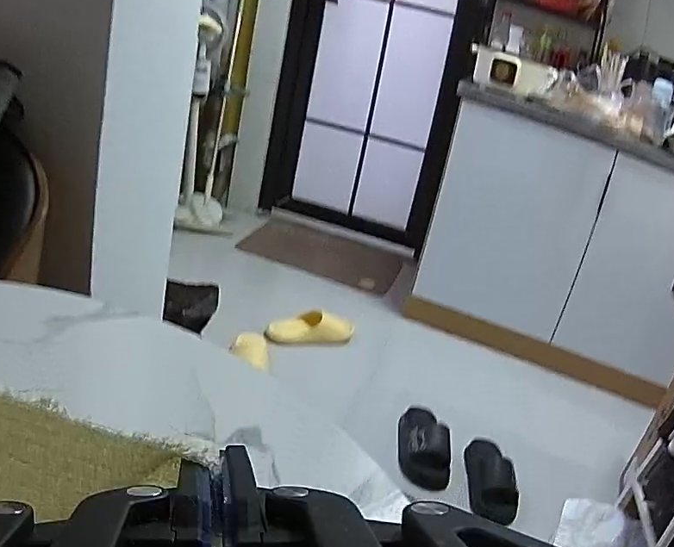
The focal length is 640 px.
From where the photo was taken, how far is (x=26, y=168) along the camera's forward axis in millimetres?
721

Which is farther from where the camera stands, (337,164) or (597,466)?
(337,164)

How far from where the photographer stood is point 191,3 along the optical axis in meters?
0.899

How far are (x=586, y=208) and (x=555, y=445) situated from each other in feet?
2.214

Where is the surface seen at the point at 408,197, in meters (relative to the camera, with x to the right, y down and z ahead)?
(0.284, -0.294, 2.485)

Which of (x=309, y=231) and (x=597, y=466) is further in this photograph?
(x=309, y=231)

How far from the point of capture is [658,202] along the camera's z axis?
1698 mm

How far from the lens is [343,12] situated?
2301 mm

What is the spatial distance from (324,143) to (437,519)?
2482 millimetres

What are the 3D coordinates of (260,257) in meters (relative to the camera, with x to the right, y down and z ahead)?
(-0.271, -0.056, 2.276)

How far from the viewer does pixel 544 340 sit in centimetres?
196.1

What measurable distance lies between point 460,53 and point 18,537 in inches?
91.48

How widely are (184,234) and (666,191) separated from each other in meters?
1.659

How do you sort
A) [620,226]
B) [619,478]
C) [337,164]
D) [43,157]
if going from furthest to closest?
[337,164] → [620,226] → [619,478] → [43,157]

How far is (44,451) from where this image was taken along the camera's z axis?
0.137m

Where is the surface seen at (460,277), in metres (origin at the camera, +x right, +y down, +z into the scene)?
(0.387, 0.011, 1.977)

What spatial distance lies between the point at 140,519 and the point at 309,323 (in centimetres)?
178.1

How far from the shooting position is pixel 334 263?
2.358 metres

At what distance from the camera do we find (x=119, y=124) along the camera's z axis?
32.07 inches

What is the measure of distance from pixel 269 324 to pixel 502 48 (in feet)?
3.895

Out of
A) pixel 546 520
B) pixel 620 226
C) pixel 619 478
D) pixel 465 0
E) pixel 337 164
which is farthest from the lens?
pixel 337 164

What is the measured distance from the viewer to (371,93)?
2385 mm

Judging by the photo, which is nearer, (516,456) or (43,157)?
(43,157)
